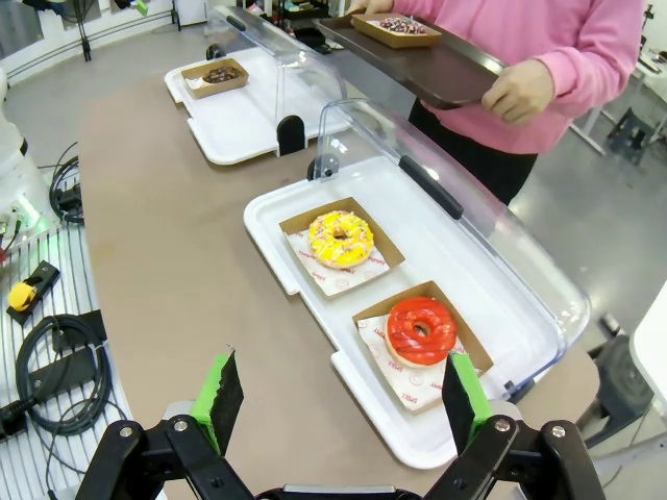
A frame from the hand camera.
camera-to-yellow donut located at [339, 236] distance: 54.8 centimeters
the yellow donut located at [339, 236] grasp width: 8.8 centimeters
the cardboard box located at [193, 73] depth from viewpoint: 84.3 centimeters
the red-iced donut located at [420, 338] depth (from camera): 43.9 centimeters
